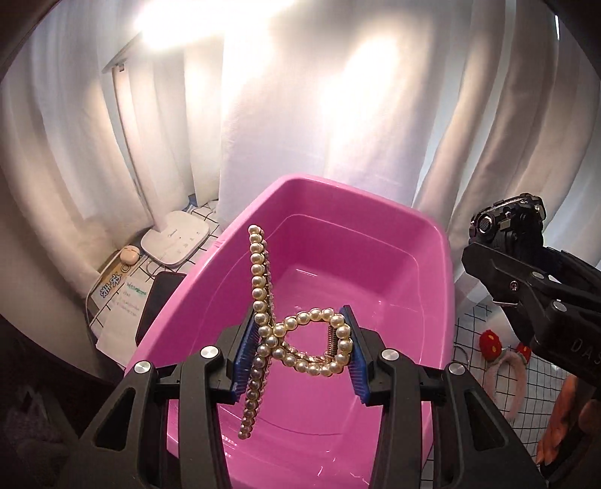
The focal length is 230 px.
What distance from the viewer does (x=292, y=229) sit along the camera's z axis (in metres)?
0.373

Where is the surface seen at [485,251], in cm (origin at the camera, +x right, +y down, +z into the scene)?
(9.3, 0.0, 8.8)

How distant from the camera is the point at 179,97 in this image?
364mm

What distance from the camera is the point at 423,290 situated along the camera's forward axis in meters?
0.264

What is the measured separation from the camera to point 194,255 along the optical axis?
1.464 ft

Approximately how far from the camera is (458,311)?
14.19 inches

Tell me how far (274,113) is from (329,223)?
186mm

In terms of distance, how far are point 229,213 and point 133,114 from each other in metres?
0.264

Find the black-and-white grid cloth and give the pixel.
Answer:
[544, 413]

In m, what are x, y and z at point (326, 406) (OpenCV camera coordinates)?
(0.039, 0.229, 0.284)

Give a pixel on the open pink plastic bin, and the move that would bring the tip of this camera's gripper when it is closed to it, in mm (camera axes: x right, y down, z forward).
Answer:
(375, 199), offset (103, -106, 166)

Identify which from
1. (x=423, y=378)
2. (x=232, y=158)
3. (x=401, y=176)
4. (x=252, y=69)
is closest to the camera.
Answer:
(x=423, y=378)

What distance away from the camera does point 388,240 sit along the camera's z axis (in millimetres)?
327

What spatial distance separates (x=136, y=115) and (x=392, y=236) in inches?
18.96

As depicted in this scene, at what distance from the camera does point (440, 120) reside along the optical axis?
0.202 metres

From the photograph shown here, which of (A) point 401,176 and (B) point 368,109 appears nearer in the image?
(B) point 368,109

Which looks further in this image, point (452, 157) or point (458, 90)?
point (452, 157)

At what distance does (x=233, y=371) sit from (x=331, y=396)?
292 mm

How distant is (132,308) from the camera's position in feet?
1.160
